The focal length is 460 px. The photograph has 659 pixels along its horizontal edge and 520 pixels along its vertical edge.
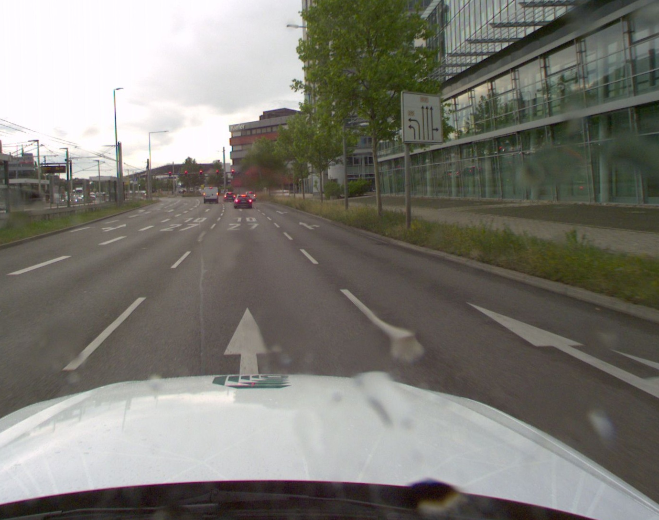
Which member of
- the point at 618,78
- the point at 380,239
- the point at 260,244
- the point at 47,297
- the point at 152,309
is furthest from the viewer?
the point at 618,78

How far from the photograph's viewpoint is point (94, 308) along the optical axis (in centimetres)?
613

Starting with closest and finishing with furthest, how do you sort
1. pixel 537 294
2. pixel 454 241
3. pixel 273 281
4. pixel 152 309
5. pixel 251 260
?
pixel 152 309
pixel 537 294
pixel 273 281
pixel 251 260
pixel 454 241

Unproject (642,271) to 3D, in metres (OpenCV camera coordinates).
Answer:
(4.24, 0.10, 7.50)

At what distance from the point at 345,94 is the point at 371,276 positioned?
10.8 m

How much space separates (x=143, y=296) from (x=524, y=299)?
18.5 feet

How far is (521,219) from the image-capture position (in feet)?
58.4

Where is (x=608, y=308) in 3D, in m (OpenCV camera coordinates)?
(3.49, 0.56, 6.93)

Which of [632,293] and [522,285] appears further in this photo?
[522,285]

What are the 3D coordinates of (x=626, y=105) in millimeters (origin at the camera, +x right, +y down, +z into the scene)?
(11617, -6268, 20545)

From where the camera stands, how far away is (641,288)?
687 cm

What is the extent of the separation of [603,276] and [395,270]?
342cm

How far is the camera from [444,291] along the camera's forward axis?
7.81 meters

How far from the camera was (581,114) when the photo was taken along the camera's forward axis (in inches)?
905

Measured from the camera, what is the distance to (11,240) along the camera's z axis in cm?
1463

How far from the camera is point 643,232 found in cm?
1295

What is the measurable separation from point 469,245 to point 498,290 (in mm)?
3682

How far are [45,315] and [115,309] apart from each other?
2.99ft

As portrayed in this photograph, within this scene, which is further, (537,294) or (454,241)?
(454,241)

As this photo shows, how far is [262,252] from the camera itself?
12.9 metres

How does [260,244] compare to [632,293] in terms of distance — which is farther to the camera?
[260,244]

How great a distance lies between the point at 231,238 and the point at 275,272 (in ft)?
24.3

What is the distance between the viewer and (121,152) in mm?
46626
